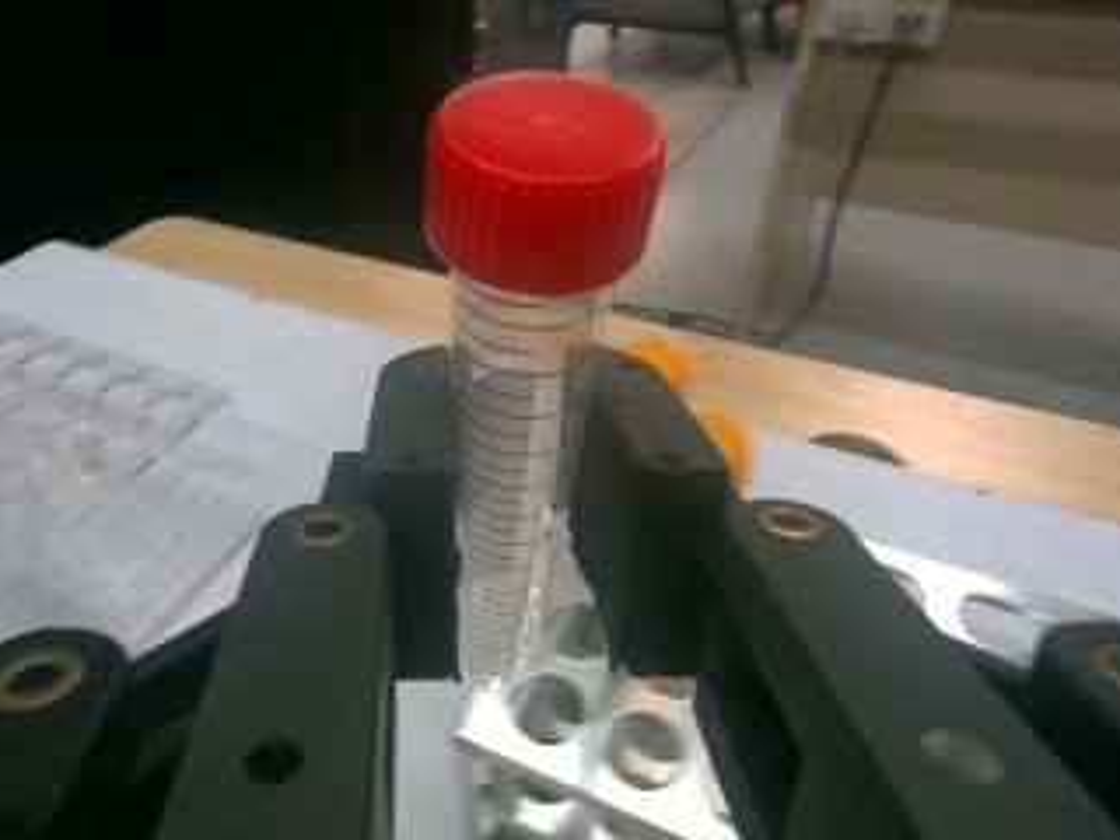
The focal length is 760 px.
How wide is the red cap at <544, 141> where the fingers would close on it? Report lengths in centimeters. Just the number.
1.9
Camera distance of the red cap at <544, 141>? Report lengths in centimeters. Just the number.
6.2
